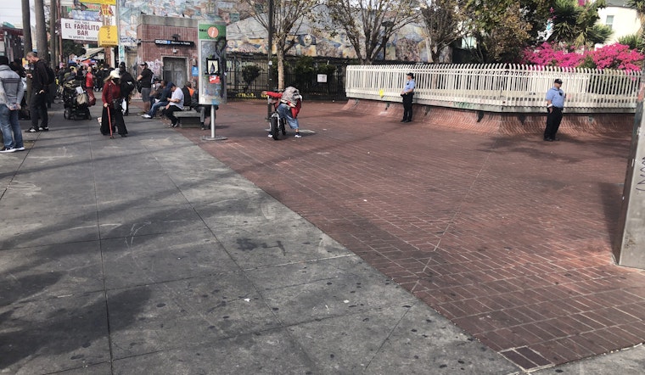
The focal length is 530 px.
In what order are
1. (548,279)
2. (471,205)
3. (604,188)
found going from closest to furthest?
(548,279) < (471,205) < (604,188)

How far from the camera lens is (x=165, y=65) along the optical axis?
29922 millimetres

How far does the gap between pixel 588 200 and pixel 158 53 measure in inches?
1036

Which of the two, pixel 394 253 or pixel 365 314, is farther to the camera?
pixel 394 253

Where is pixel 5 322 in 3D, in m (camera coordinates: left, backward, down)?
(2.28, -3.81, 0.97)

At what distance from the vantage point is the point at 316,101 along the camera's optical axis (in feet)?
109

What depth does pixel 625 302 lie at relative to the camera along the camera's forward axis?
14.7ft

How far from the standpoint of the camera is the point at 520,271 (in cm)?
511

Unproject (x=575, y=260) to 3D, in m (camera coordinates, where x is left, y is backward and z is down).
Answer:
(-2.60, -5.44, 0.75)

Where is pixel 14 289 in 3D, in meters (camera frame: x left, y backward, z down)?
(2.53, -4.36, 0.84)

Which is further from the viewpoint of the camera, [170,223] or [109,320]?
[170,223]

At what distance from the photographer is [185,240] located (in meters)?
5.69

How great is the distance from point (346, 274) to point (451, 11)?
2487 centimetres

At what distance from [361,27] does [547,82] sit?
878 inches

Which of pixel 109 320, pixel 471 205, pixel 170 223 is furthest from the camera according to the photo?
pixel 471 205

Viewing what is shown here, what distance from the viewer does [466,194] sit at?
824 cm

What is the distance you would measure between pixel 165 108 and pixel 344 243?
38.7 ft

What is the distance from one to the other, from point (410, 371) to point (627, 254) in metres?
3.16

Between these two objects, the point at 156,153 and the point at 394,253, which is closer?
the point at 394,253

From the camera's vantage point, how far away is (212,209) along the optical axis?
271 inches

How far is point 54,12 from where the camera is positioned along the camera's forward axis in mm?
33719

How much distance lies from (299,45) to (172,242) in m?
33.4

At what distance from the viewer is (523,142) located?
1518cm
